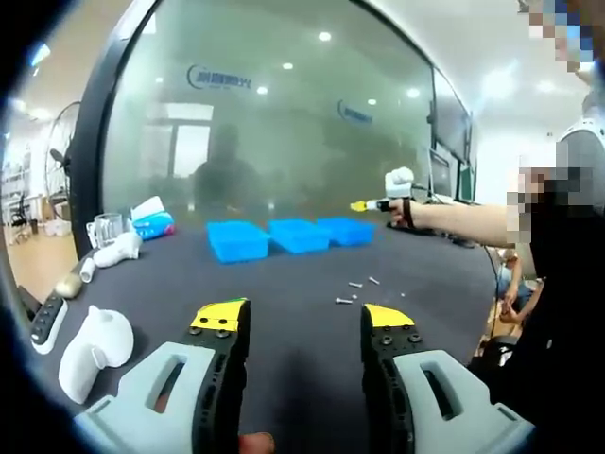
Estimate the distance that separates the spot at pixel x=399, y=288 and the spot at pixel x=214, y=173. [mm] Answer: The distance is about 622 mm.
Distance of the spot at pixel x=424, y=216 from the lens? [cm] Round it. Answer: Close to 45 cm.
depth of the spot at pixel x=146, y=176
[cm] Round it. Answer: It's roughly 48 cm from the lens.
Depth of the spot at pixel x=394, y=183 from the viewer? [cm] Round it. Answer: It's about 50 cm away.
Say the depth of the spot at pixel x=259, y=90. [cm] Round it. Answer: About 63 cm.
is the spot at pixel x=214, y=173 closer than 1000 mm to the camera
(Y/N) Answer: Y
